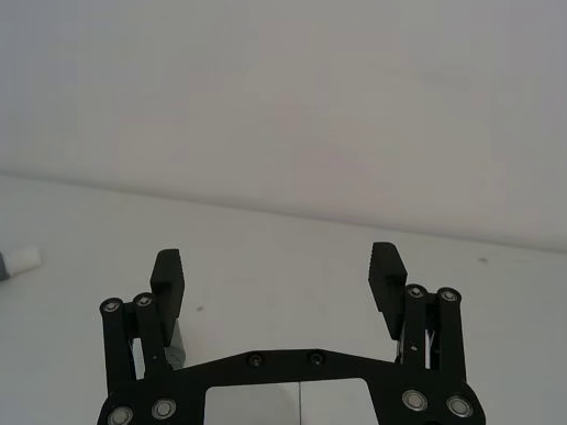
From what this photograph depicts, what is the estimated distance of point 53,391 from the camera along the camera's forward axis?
28.1cm

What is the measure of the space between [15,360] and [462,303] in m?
0.361

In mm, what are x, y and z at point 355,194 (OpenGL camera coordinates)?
(76, 19, -466)

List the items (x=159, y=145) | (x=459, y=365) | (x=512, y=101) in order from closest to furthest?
(x=459, y=365)
(x=512, y=101)
(x=159, y=145)

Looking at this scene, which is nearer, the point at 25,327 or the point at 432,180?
the point at 25,327

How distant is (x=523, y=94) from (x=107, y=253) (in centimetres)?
40.9

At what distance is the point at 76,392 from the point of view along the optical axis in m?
0.282

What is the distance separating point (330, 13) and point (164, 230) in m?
0.259

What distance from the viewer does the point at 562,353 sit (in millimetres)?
349

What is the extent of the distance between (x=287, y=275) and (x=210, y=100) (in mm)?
190

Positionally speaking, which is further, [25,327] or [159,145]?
[159,145]

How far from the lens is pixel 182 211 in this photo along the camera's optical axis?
0.472 m

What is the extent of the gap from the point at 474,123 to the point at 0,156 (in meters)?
0.530

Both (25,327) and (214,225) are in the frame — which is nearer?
(25,327)

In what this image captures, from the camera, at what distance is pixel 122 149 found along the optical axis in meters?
0.478

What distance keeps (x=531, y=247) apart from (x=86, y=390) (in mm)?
447

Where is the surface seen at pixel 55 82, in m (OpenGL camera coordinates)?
(-0.243, 0.138, -0.446)

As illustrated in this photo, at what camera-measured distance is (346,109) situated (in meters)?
0.418

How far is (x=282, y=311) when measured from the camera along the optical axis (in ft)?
1.180

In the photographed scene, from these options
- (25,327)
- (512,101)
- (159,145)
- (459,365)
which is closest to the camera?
(459,365)

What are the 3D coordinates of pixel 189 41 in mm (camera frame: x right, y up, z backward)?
(-89, 162, -404)

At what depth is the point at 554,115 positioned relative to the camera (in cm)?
40.2

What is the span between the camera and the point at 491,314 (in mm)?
378
